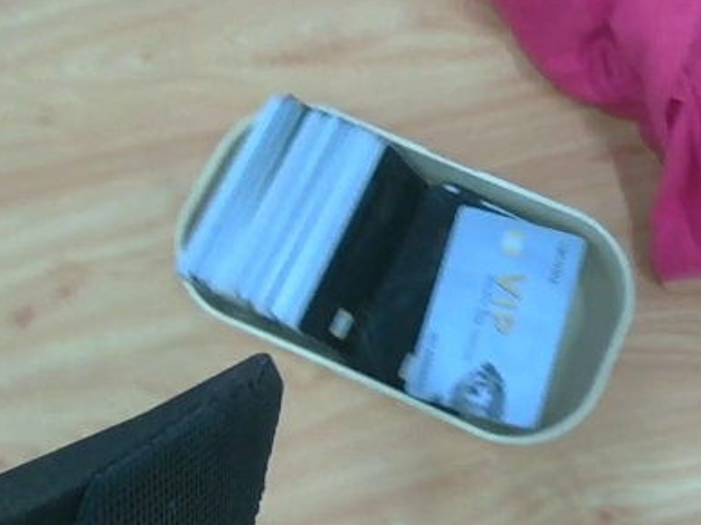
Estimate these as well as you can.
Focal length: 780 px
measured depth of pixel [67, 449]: 10.9 cm
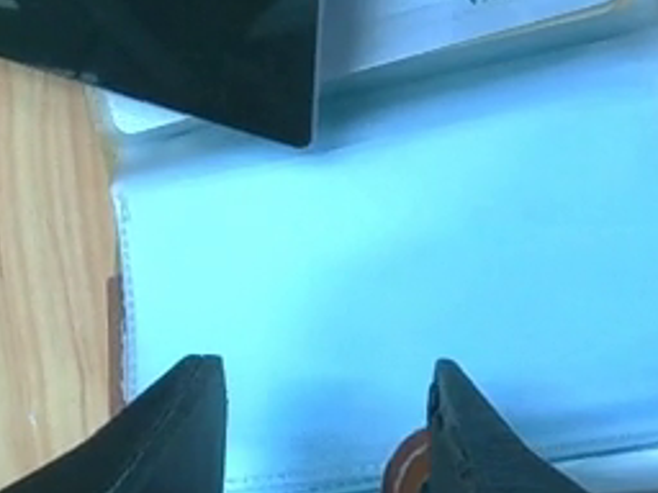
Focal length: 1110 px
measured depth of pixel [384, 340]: 17.3 cm
